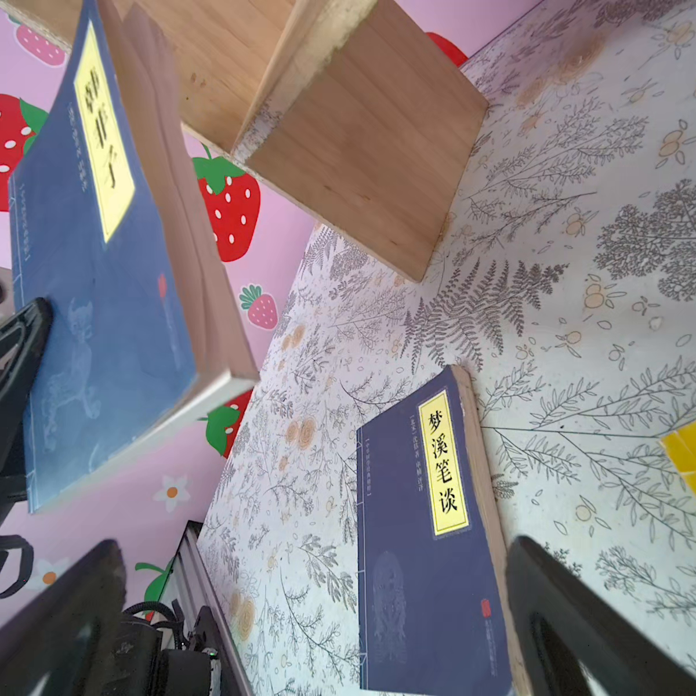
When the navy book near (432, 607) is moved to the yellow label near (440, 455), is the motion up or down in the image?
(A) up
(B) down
(A) up
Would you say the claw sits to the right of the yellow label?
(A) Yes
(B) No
(B) No
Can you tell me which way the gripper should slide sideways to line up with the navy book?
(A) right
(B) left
(A) right
